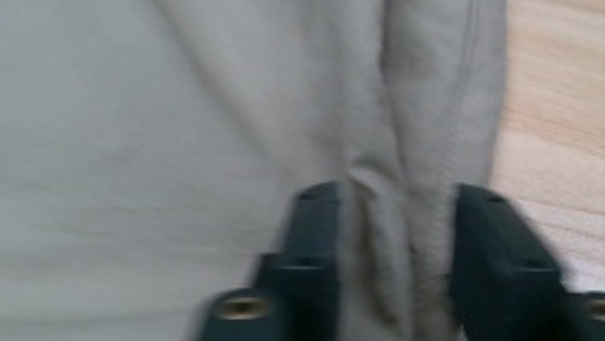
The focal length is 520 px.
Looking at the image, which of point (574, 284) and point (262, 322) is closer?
point (262, 322)

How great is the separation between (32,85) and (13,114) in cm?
1.3

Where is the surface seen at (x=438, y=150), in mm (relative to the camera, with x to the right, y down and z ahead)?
(32, -5, 120)

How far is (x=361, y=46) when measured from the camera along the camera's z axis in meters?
0.145

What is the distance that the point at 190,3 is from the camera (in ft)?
0.571

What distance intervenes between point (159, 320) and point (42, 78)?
94 mm

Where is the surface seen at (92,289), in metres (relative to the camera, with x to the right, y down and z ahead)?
(-0.040, 0.023, 0.103)

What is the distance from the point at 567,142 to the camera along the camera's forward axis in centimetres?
13.4

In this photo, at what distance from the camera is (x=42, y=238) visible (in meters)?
0.113

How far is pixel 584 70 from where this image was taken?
0.146 meters

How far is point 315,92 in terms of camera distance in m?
0.139

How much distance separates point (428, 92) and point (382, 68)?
0.62 inches

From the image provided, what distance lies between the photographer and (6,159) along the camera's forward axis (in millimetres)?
134

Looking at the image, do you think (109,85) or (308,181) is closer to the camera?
(308,181)

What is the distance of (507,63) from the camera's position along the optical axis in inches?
5.86

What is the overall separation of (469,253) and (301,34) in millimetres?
97

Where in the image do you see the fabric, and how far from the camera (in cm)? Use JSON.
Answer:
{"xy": [87, 104], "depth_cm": 14.8}
